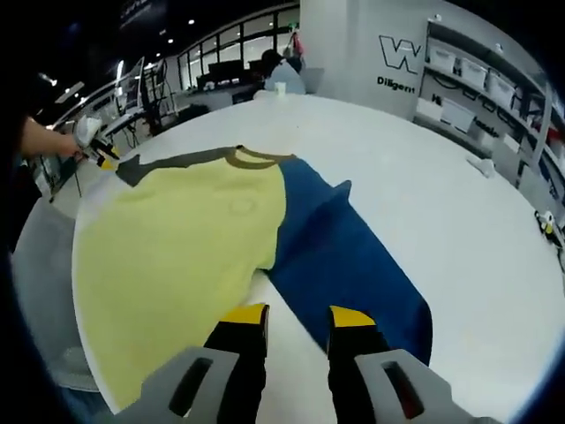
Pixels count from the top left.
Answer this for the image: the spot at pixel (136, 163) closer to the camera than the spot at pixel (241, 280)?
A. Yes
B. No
B

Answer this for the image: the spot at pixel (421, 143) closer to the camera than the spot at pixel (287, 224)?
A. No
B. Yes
A

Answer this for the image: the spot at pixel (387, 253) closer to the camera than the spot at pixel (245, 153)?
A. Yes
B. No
A

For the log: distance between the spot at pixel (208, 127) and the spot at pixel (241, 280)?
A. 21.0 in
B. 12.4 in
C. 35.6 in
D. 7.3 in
A

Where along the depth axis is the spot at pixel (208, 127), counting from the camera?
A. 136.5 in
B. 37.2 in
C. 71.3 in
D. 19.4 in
D

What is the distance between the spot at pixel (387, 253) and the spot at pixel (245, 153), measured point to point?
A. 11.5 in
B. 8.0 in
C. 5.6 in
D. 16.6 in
A

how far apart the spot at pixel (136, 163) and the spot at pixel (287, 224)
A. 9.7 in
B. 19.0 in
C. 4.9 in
B

